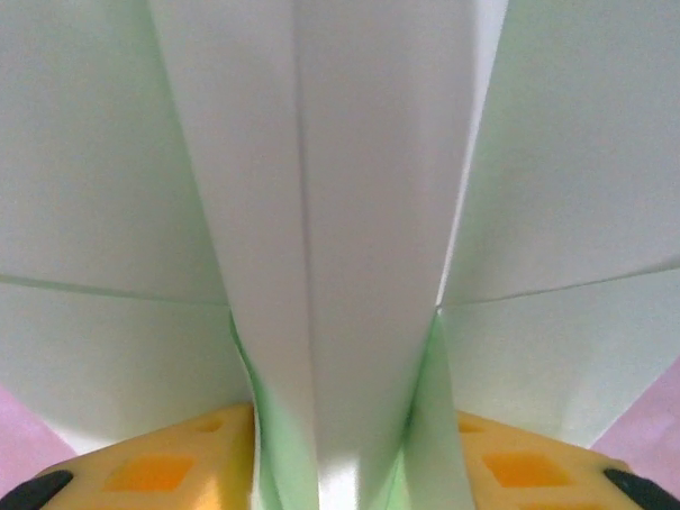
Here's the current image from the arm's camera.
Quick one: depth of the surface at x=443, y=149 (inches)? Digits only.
3.0

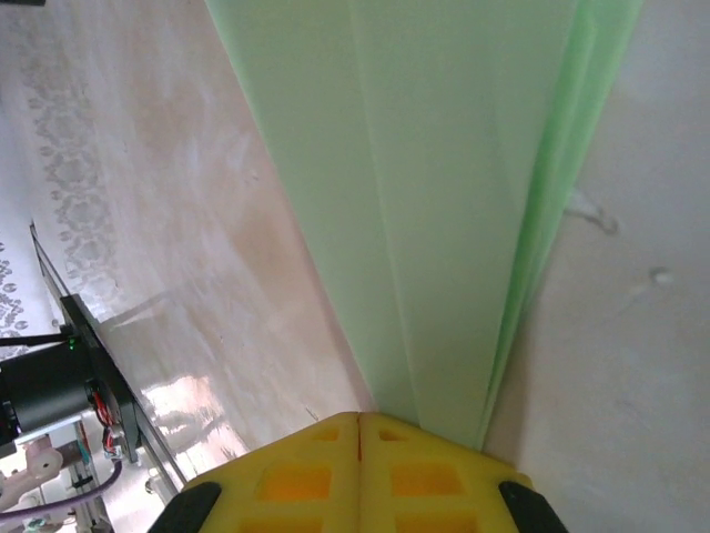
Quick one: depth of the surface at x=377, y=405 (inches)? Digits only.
3.6

